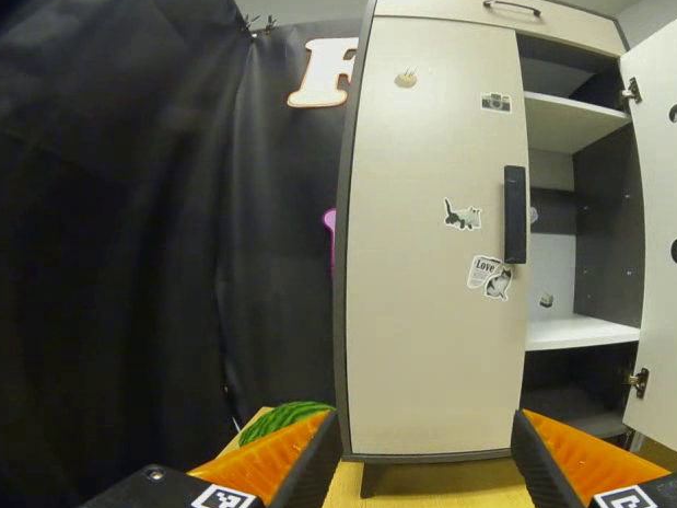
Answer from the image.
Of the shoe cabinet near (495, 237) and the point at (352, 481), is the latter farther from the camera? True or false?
True.
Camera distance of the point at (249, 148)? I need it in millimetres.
923mm.
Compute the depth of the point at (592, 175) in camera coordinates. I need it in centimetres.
58.2cm.
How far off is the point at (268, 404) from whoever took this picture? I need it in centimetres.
90.2cm.
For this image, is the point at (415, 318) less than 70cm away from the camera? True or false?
True.
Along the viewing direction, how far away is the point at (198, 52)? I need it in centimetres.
68.2cm.
